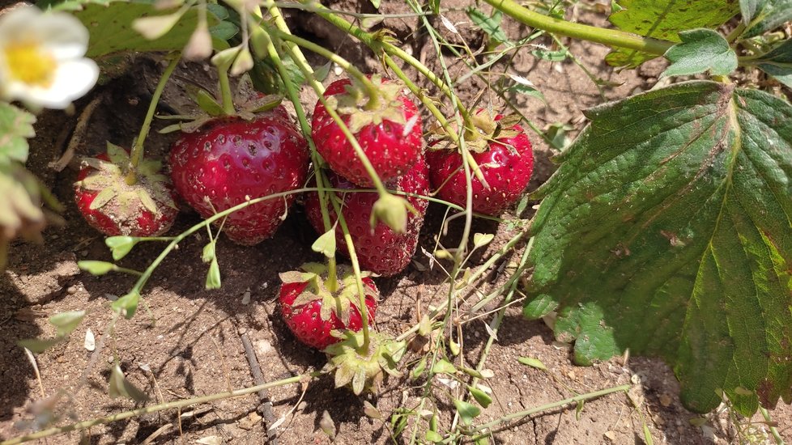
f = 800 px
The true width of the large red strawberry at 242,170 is 4 cm.
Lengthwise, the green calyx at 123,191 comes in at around 3 cm.
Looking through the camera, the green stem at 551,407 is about 23 cm away.
